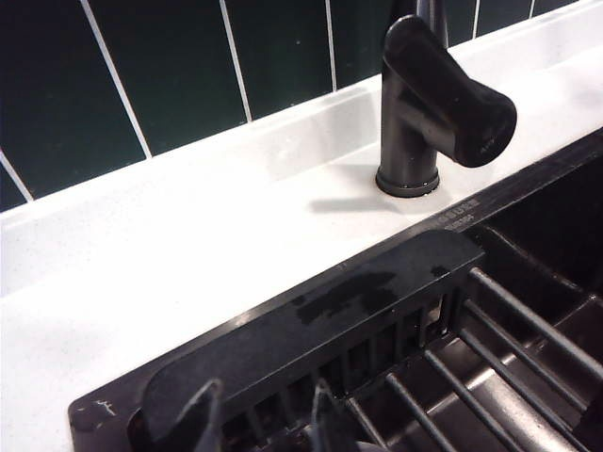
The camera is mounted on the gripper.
- the dark slotted rack at column 377, row 330 → the surface at column 98, row 222 length: 198mm
- camera range to the surface at column 87, row 31: 242mm
- range the surface at column 87, row 438 to the surface at column 87, row 31: 215mm
- camera range to the surface at column 87, row 438: 205mm
- estimated 3D distance, the surface at column 166, row 248 to the surface at column 419, row 364: 198mm
